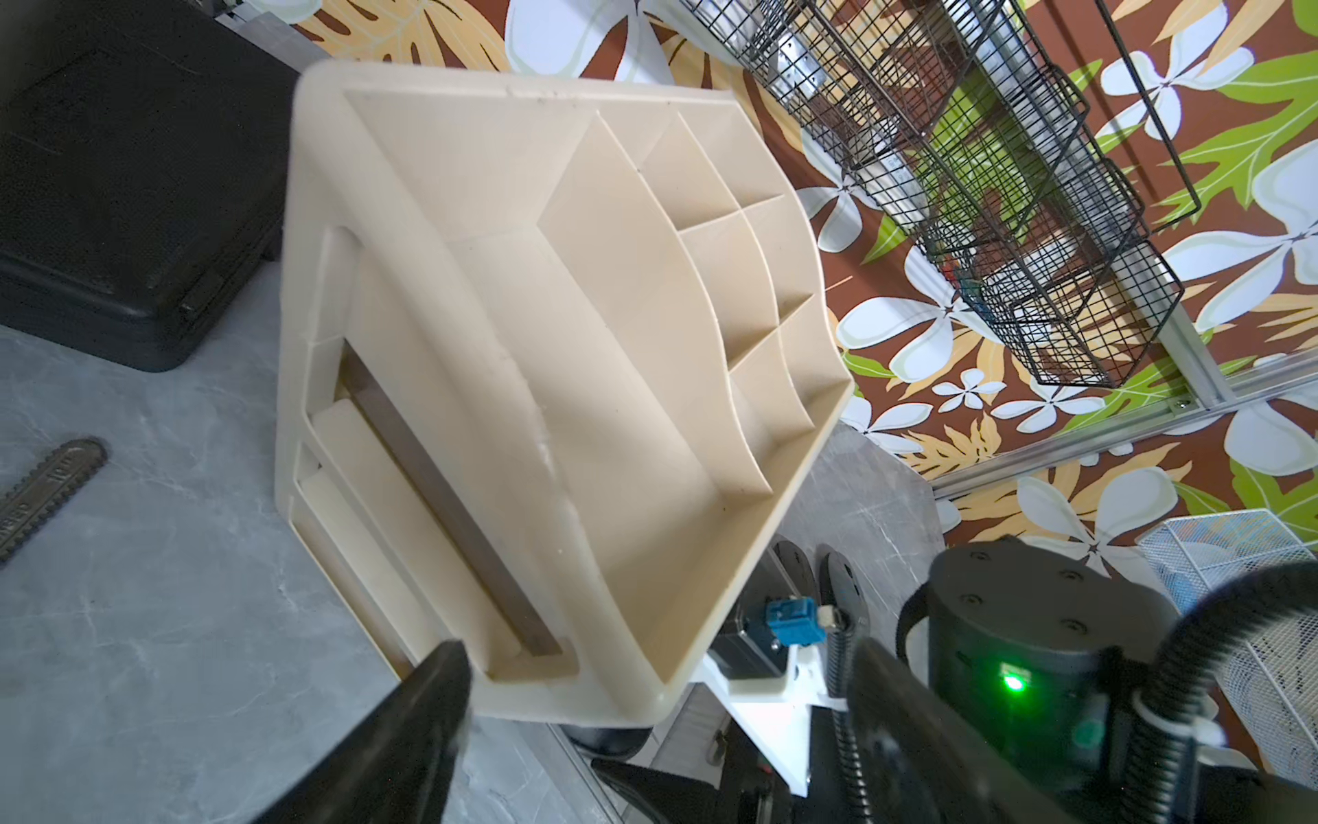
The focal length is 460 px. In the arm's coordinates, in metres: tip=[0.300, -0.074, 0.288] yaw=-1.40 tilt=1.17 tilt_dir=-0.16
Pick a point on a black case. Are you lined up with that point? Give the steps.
Black case: pixel (148, 107)
Where the gripper would land if lowered vertically: (377, 714)
Error right in the image ≈ -0.224 m
Error up in the image ≈ 0.286 m
Image right, in the arm's axes = (cos(yaw), sin(yaw)) = (cos(-1.40), sin(-1.40)) = (0.170, -0.985)
Image up, in the arm's axes = (-sin(yaw), cos(yaw)) = (0.985, 0.170)
Move = error right × image right + error up × image up = -0.224 × (0.170, -0.985) + 0.286 × (0.985, 0.170) = (0.244, 0.269) m
Target = tip + move = (0.300, -0.074) + (0.244, 0.269) = (0.544, 0.195) m
Length of the move = √(0.244² + 0.269²) = 0.363 m
Lined up (within 0.02 m)? 0.363 ≥ 0.02, so no
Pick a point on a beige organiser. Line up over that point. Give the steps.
Beige organiser: pixel (592, 379)
Where the gripper would land if lowered vertically: (377, 714)
Error right in the image ≈ 0.012 m
Error up in the image ≈ 0.112 m
Image right, in the arm's axes = (cos(yaw), sin(yaw)) = (cos(-1.40), sin(-1.40)) = (0.170, -0.985)
Image up, in the arm's axes = (-sin(yaw), cos(yaw)) = (0.985, 0.170)
Move = error right × image right + error up × image up = 0.012 × (0.170, -0.985) + 0.112 × (0.985, 0.170) = (0.112, 0.007) m
Target = tip + move = (0.300, -0.074) + (0.112, 0.007) = (0.412, -0.067) m
Length of the move = √(0.112² + 0.007²) = 0.112 m
Lined up before the move (within 0.02 m)? 0.112 ≥ 0.02, so no
